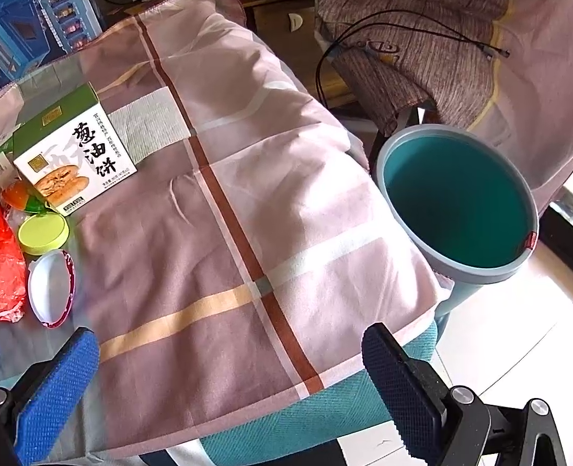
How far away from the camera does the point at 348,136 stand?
12.23 inches

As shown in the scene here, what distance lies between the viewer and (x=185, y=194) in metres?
0.27

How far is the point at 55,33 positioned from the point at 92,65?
11.6cm

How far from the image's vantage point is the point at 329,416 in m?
0.19

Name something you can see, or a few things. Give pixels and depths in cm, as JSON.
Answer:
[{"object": "teal bin", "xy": [457, 206], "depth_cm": 48.6}]

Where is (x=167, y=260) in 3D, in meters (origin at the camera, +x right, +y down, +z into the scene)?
(-0.095, 0.022, 0.245)

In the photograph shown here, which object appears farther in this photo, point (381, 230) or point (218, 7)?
point (218, 7)

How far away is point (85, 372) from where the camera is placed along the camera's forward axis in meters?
0.09

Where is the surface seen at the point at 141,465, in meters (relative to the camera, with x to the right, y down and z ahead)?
(-0.094, 0.166, 0.166)

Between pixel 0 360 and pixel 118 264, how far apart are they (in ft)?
0.52

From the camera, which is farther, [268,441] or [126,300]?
[126,300]

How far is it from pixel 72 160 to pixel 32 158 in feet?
0.13

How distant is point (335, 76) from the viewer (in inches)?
32.30

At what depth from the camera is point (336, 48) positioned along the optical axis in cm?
53.7

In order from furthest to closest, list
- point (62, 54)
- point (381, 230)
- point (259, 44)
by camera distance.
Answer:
point (62, 54) > point (259, 44) > point (381, 230)

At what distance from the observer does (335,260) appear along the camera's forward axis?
0.23 meters

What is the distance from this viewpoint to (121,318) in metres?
0.22

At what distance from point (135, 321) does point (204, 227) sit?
3.77 inches
